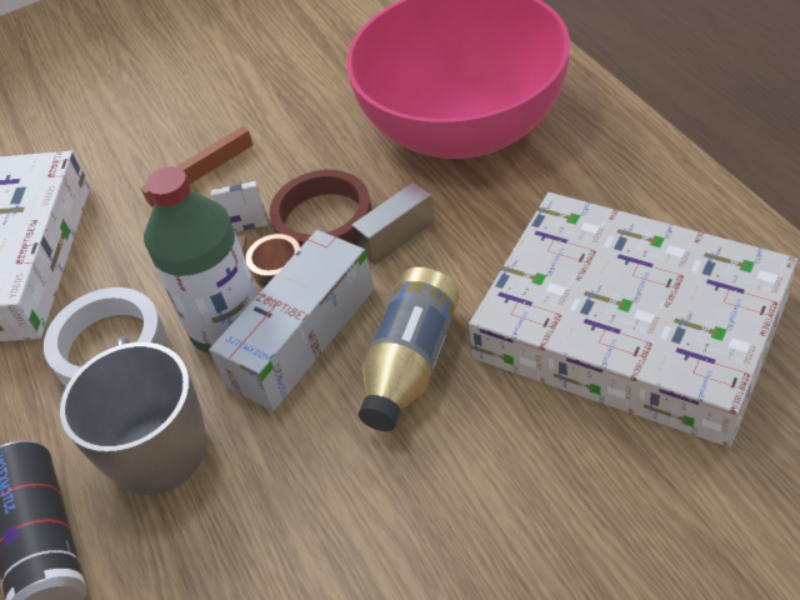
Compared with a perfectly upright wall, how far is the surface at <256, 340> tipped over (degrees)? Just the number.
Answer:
90
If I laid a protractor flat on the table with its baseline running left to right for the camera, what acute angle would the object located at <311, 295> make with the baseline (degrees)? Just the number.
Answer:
57
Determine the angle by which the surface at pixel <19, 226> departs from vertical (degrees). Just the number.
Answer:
90
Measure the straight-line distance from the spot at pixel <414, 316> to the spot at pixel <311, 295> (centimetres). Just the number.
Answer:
8.9
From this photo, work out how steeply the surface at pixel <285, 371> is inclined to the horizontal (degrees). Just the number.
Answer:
90
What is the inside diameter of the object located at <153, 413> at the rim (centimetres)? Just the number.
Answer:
8.9
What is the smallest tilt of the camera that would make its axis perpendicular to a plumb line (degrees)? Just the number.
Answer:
49
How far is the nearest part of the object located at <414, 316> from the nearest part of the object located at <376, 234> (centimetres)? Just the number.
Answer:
5.4
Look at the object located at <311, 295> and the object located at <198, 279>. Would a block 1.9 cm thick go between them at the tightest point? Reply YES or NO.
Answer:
NO.
